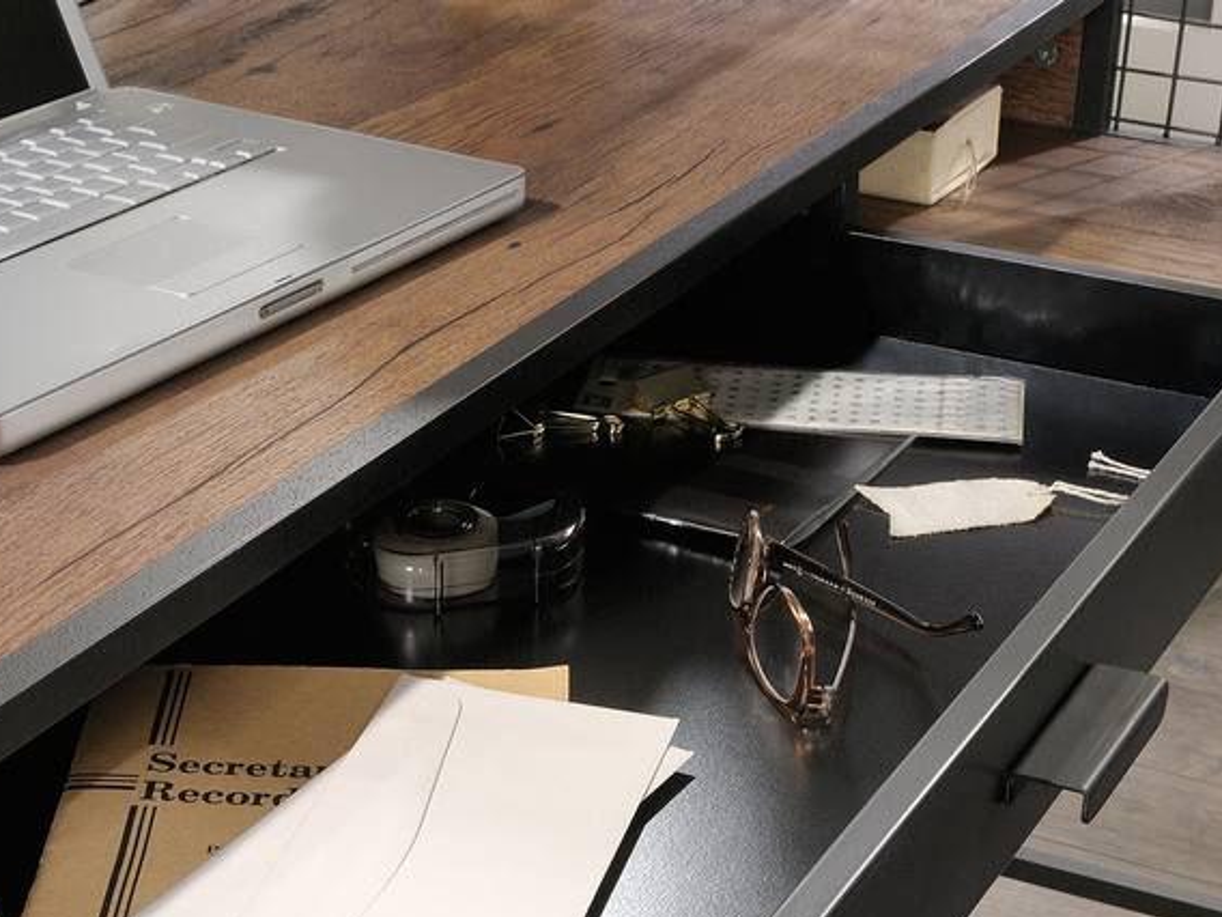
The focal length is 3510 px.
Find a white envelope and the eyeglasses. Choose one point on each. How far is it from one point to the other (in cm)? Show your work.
White envelope: pixel (401, 879), depth: about 136.9 cm
Eyeglasses: pixel (794, 627), depth: about 158.1 cm
Difference in the image plane: about 19.9 cm
Depth difference = 158.1 - 136.9 = 21.2 cm
Distance = sqrt(difference in the image plane^2 + depth difference^2) = sqrt(19.9^2 + 21.2^2) = 29.1 cm
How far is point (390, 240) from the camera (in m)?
1.563
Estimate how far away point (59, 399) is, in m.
1.403
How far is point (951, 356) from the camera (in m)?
1.948
